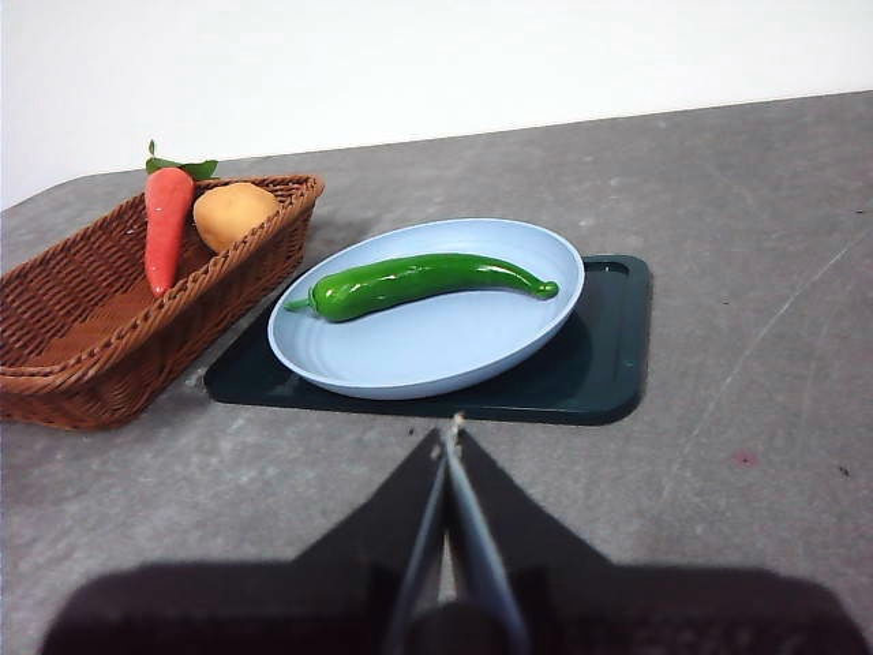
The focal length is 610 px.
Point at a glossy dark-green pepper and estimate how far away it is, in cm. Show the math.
Pixel: (424, 283)
Opposite edges: (309, 296), (527, 271)
Size in the image = √((527 − 309)² + (296 − 271)²) = 219 px
Real size ≈ 14.5 cm
Depth = focal length × real size ÷ size in the image = 610 × 14.5 ÷ 219 = 40.4 cm
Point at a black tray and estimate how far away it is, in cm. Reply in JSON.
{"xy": [607, 355], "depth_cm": 34.2}
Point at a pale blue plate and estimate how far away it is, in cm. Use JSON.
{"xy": [411, 358], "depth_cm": 37.1}
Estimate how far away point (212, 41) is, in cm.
78.4
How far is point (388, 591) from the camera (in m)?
0.067
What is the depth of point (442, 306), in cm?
41.6
